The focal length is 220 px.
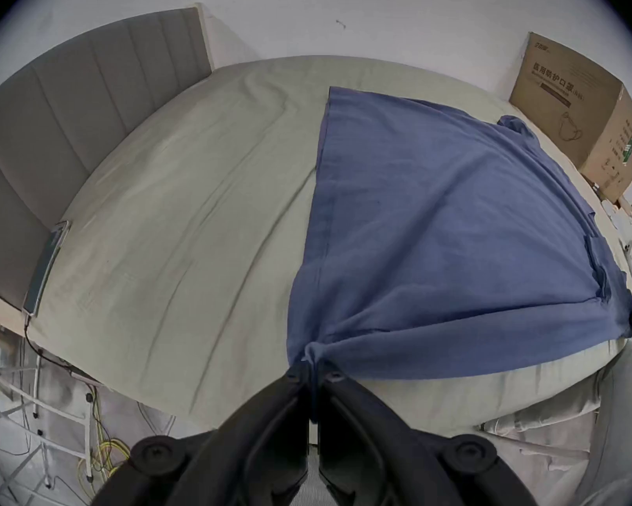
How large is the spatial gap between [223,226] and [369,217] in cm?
13.5

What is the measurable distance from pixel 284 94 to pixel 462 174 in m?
0.371

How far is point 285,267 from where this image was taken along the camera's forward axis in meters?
0.170

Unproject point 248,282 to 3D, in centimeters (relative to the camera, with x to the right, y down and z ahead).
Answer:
(-5.1, 2.2, 16.2)

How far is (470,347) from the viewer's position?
0.130m

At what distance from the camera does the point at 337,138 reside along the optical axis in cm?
27.4

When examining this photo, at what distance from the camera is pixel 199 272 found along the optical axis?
0.168m

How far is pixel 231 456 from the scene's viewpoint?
0.039 m

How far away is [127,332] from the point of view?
0.136m

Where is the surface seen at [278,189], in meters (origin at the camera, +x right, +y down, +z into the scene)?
(-0.037, -0.064, 0.218)

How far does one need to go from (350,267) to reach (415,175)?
0.148 metres

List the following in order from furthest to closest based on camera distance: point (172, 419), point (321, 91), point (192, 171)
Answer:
point (321, 91)
point (192, 171)
point (172, 419)

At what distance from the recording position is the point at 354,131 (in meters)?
0.286

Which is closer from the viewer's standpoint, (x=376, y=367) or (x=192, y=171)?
(x=376, y=367)

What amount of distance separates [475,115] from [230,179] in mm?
579

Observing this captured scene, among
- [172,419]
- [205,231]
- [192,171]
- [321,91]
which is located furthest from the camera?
[321,91]

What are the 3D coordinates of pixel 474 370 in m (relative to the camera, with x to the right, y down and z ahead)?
(0.119, 0.084, 0.123)

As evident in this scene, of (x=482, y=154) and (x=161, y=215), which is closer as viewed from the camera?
(x=161, y=215)

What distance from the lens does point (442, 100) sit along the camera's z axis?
1.375 ft

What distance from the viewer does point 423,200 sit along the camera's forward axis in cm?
20.8

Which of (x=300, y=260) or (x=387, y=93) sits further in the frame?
(x=387, y=93)

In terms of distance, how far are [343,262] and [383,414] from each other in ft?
0.393

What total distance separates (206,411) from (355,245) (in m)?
0.167
